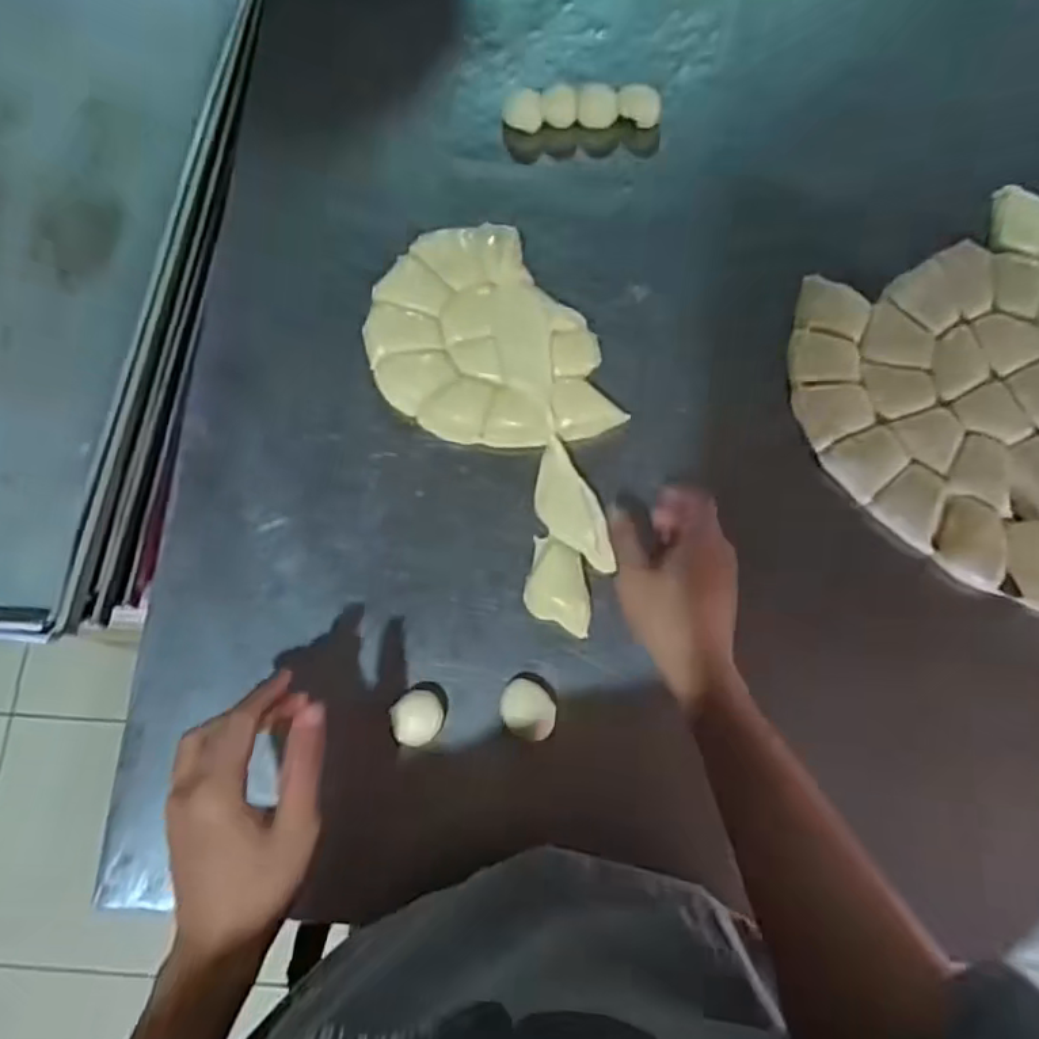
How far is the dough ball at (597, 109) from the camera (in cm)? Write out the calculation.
Endpoints: (597, 83), (597, 130)
Physical size: about 4.4 cm
Size in pixels = 130 - 83 = 47 px
Focal length: about 770 px
Distance from the camera = focal length * physical size / size in pixels = 770 * 4.4 / 47 = 72.1 cm
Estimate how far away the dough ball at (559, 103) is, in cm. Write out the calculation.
Endpoints: (559, 83), (559, 129)
Physical size: about 4.3 cm
Size in pixels = 129 - 83 = 46 px
Distance from the camera = focal length * physical size / size in pixels = 770 * 4.3 / 46 = 72.0 cm
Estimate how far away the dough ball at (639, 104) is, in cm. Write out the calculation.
Endpoints: (640, 83), (640, 129)
Physical size: about 4.2 cm
Size in pixels = 129 - 83 = 46 px
Distance from the camera = focal length * physical size / size in pixels = 770 * 4.2 / 46 = 70.3 cm
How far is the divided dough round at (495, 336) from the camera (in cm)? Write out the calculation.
Endpoints: (362, 341), (599, 341)
Physical size: about 19.4 cm
Size in pixels = 599 - 362 = 237 px
Distance from the camera = focal length * physical size / size in pixels = 770 * 19.4 / 237 = 63.0 cm
